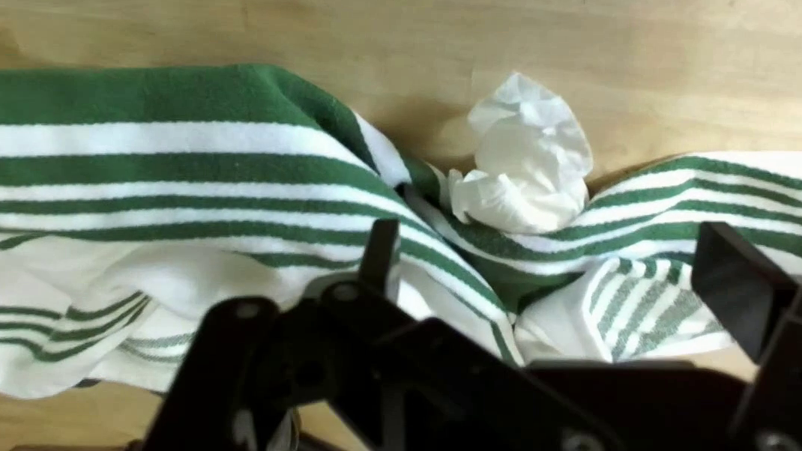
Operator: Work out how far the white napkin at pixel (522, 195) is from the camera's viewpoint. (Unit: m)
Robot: 0.230 m.
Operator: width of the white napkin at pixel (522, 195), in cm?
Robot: 4.7 cm.
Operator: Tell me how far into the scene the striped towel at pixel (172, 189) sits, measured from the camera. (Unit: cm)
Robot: 21.0 cm.
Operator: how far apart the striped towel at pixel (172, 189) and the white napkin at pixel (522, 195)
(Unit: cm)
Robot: 13.8 cm.
